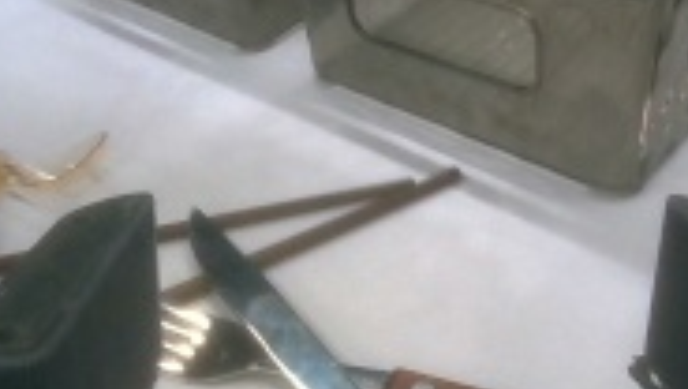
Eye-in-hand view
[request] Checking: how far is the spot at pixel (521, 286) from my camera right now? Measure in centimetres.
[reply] 25.0 centimetres
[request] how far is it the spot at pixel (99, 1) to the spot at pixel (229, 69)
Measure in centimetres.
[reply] 11.9 centimetres
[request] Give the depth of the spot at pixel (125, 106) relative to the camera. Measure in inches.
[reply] 14.1 inches
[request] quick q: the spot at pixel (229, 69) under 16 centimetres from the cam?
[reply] nope
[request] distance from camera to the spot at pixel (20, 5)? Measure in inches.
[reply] 17.8 inches
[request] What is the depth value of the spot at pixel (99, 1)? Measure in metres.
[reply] 0.442 metres
